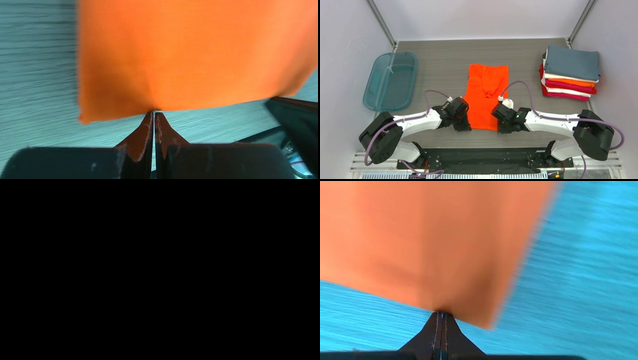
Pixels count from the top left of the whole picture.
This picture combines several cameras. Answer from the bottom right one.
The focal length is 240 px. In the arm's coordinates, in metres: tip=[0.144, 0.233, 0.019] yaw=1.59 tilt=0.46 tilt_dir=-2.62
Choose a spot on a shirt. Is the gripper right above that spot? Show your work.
Shirt: at (403, 220)
Where the gripper would land: (444, 314)
Offset right in the image ~ -0.021 m
Offset up in the image ~ 0.060 m
Image right, in the arm's axes = (cos(yaw), sin(yaw)) = (cos(1.59), sin(1.59)) = (-0.019, 1.000)
Image up, in the arm's axes = (-sin(yaw), cos(yaw)) = (-1.000, -0.019)
Move = offset right * image right + offset up * image up = -0.021 * (-0.019, 1.000) + 0.060 * (-1.000, -0.019) = (-0.060, -0.022) m
Goal = tip + move = (0.144, 0.233) + (-0.060, -0.022) = (0.084, 0.211) m
Distance to move = sqrt((-0.060)**2 + (-0.022)**2) = 0.064 m
Lined up (within 0.02 m)? 0.064 >= 0.02, so no
